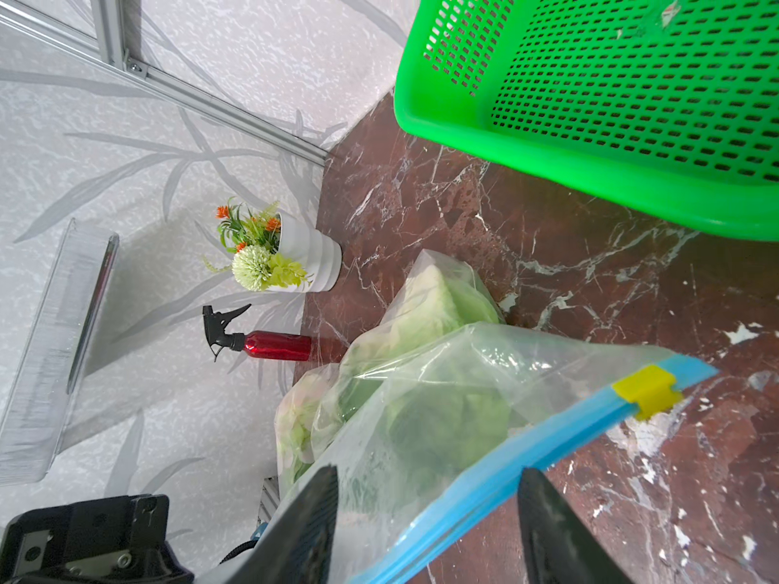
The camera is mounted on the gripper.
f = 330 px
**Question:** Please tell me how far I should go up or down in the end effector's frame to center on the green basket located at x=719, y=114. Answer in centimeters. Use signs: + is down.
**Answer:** -9.0

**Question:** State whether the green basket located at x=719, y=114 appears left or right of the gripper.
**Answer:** right

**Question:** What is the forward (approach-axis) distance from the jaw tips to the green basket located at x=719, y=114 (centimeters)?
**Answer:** 16.2

